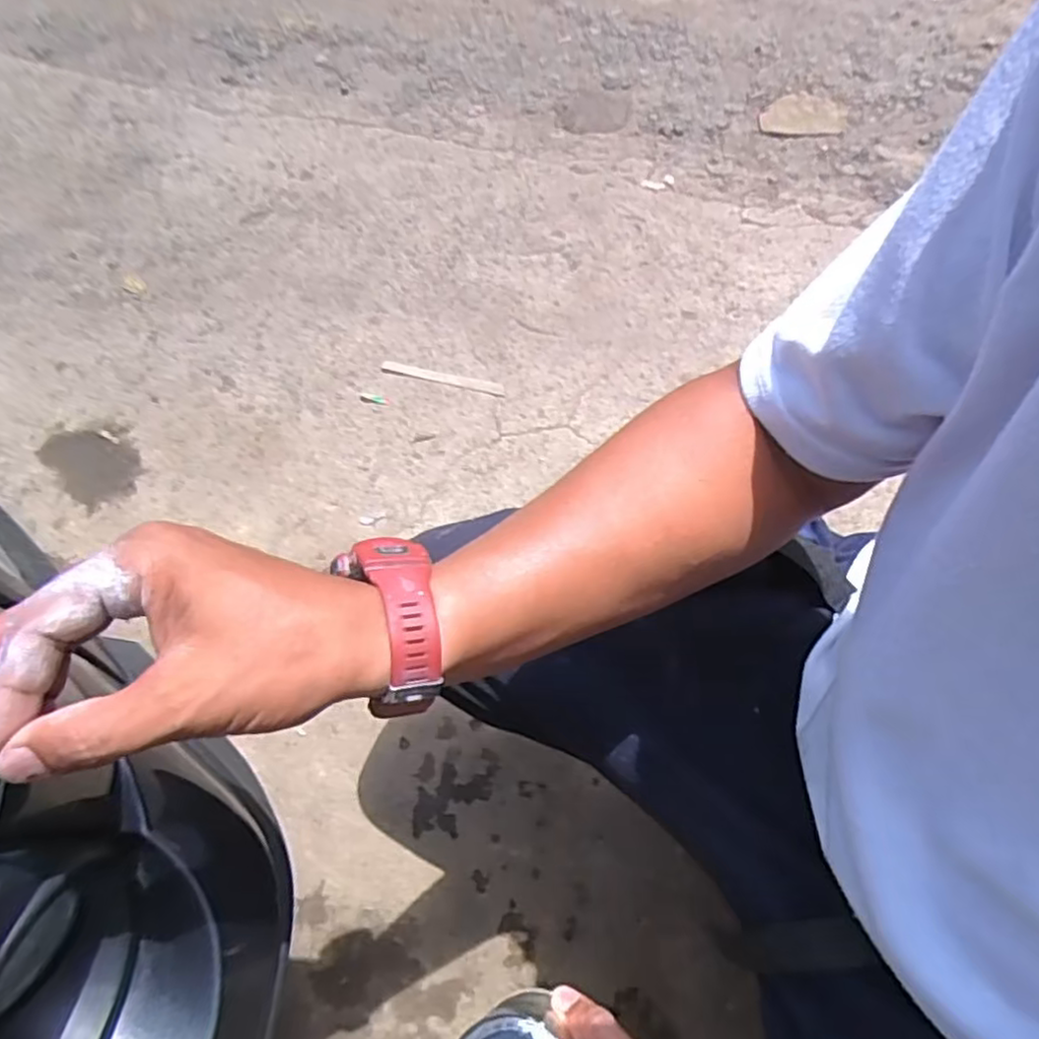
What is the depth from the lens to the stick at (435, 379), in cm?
103.5
